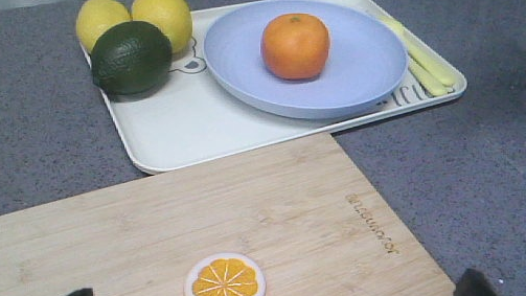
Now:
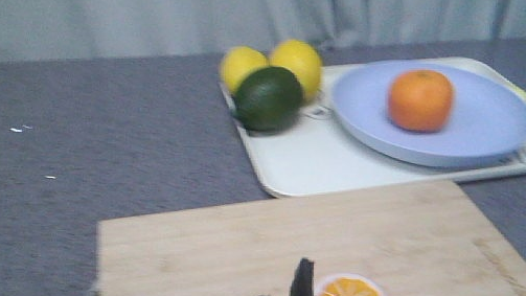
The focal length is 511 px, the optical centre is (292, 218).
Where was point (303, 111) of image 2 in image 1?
[175, 65]
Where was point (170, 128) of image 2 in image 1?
[24, 101]
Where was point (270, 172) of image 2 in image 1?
[139, 144]
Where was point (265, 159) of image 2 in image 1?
[133, 129]
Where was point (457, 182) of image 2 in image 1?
[333, 133]
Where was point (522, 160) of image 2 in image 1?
[397, 100]
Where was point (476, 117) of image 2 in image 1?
[353, 56]
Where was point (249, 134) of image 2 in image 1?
[114, 100]
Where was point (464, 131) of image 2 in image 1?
[342, 73]
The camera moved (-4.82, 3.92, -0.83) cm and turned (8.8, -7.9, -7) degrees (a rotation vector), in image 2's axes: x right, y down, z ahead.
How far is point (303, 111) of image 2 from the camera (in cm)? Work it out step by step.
In image 1: (175, 65)
Lens distortion: small
Corrected for the turn = (175, 65) rotated by (-8.8, 7.9, 7) degrees = (264, 141)
Parallax in x = 264 − 303 = -39 px
Pixels from centre = 264 − 292 = -28 px
Depth = (focal length × move right − pixels from centre × move ahead) ÷ parallax = (511 × (-4.82) − (-28) × (-0.83)) ÷ (-39) = (-2463.02 − 23.24) ÷ (-39) = -2486.26 ÷ (-39) = 63.8 cm
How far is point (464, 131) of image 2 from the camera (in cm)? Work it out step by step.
In image 1: (342, 73)
Lens distortion: small
Corrected for the turn = (342, 73) rotated by (-8.8, 7.9, 7) degrees = (425, 164)
Parallax in x = 425 − 464 = -39 px
Pixels from centre = 425 − 292 = 133 px
Depth = (focal length × move right − pixels from centre × move ahead) ÷ parallax = (511 × (-4.82) − 133 × (-0.83)) ÷ (-39) = (-2463.02 − (-110.39)) ÷ (-39) = -2352.63 ÷ (-39) = 60.3 cm
